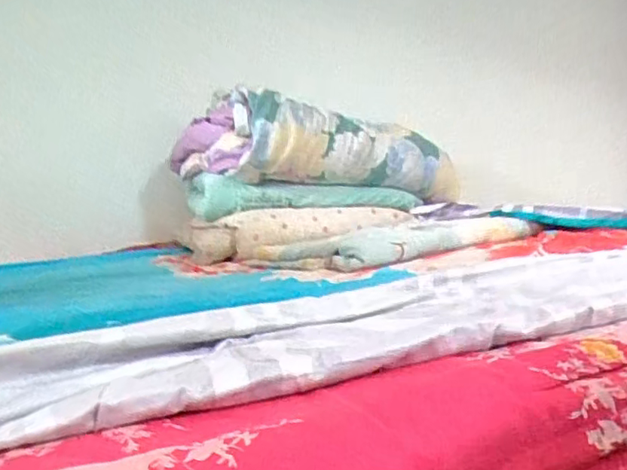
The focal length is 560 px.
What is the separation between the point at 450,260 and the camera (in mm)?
1120

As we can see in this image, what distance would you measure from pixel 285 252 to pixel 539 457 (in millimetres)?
1002

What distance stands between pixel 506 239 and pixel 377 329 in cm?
81.5

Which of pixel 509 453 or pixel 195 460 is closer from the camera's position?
pixel 195 460

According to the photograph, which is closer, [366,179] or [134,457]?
[134,457]

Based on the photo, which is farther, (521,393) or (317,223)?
(317,223)

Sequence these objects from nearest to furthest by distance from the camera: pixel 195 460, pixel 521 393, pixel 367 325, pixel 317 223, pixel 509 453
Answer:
pixel 195 460 < pixel 509 453 < pixel 521 393 < pixel 367 325 < pixel 317 223

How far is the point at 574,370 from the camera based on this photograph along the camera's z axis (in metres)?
0.432

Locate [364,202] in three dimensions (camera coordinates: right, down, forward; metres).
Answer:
(0.159, -0.100, 1.750)

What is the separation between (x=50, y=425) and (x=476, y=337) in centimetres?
33.1

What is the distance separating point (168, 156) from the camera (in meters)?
1.833

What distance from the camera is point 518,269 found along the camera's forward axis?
845 millimetres

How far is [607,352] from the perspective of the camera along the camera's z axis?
1.517ft

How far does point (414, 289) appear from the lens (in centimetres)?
74.8

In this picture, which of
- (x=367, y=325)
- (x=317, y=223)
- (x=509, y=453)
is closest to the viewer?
(x=509, y=453)

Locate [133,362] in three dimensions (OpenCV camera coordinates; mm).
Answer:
(-143, 102, 446)

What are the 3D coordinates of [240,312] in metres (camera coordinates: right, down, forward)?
(-0.074, 0.079, 0.565)

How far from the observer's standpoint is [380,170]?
5.706 feet

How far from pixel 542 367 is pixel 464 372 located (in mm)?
62

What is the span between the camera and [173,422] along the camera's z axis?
379 millimetres

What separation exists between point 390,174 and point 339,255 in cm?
67.1

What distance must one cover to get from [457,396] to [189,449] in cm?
18.8

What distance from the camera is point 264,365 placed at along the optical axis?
42.5 cm
